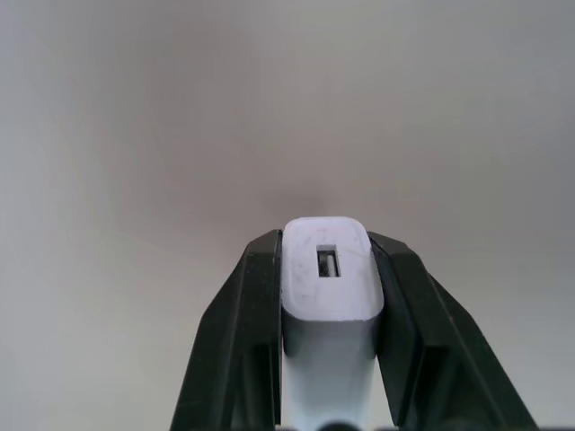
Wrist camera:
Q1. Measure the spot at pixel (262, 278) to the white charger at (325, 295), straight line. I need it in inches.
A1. It's about 0.5 inches.

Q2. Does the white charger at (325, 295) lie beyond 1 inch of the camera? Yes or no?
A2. yes

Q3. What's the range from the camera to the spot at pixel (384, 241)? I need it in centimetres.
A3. Approximately 8.6 centimetres.

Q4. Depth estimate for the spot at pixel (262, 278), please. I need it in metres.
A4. It's about 0.071 metres away.

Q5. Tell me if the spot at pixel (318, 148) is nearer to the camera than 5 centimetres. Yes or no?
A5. no

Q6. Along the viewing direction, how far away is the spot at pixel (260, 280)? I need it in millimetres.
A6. Depth: 70 millimetres.

